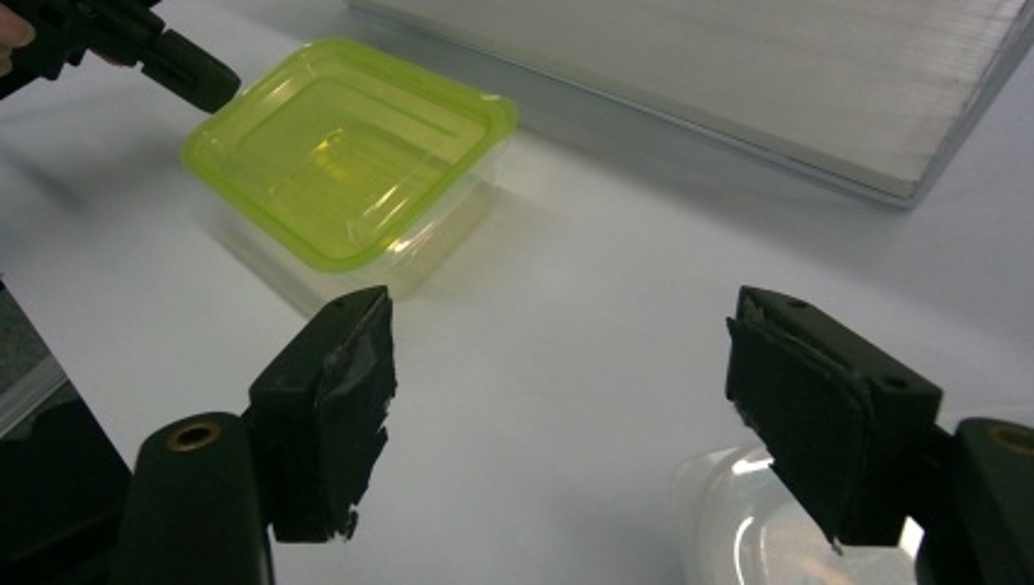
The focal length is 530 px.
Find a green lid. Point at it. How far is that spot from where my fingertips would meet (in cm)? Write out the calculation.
Where the fingertips would meet: pixel (558, 323), depth ~ 11.2 cm
Green lid: pixel (340, 147), depth ~ 26.2 cm
Ahead = object depth - fingertip depth = 26.2 - 11.2 = 15.0 cm
Right of the fingertips ~ -9.6 cm
Down from the fingertips ~ -7.8 cm
Straight-line distance = sqrt(ahead**2 + right**2 + down**2) = sqrt(15.0**2 + (-9.6)**2 + (-7.8)**2) = 19.4 cm
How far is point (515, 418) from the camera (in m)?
0.213
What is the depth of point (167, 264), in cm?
29.5
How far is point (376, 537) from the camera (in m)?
0.199
